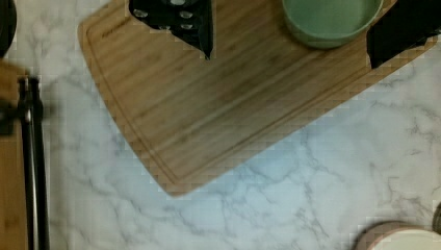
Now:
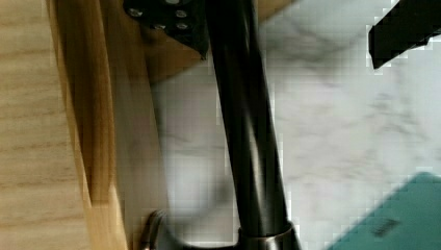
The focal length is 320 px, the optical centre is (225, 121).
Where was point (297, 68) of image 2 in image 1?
[255, 192]
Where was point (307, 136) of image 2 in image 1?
[259, 230]
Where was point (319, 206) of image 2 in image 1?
out of view
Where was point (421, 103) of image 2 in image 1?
[324, 216]
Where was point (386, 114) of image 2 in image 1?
[304, 220]
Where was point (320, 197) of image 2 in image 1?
out of view
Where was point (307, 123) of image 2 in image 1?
[259, 223]
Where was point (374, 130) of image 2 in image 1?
[297, 229]
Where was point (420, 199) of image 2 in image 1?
out of view
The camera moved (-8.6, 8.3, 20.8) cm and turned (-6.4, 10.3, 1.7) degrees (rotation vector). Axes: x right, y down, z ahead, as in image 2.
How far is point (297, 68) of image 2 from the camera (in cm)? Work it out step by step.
Same point in image 1: (255, 192)
Lens distortion: small
With the camera's turn undone = (255, 192) rotated by (6.4, -10.3, -1.7) degrees = (199, 155)
Parallax in x = 199 - 297 = -98 px
Pixels from centre = 199 - 225 = -26 px
Depth = (focal length * move right - pixels from centre * move ahead) / parallax = (320 * (-8.6) - (-26) * 20.8) / (-98) = (-2752 - (-540.8)) / (-98) = -2211.2 / (-98) = 22.6 cm
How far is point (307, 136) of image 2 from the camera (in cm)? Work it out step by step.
Same point in image 1: (259, 230)
Lens distortion: small
With the camera's turn undone = (259, 230) rotated by (6.4, -10.3, -1.7) degrees = (204, 191)
Parallax in x = 204 - 307 = -103 px
Pixels from centre = 204 - 225 = -21 px
Depth = (focal length * move right - pixels from centre * move ahead) / parallax = (320 * (-8.6) - (-21) * 20.8) / (-103) = (-2752 - (-436.8)) / (-103) = -2315.2 / (-103) = 22.5 cm
